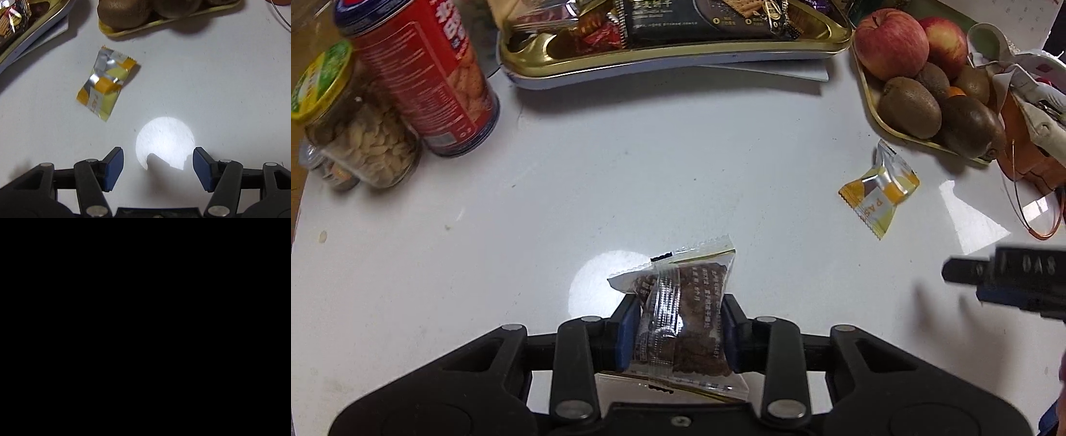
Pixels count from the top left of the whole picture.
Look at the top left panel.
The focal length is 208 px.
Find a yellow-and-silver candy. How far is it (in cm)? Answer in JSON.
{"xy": [106, 83], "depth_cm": 22.2}
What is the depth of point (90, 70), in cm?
25.2
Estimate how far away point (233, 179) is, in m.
0.076
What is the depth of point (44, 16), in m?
0.234
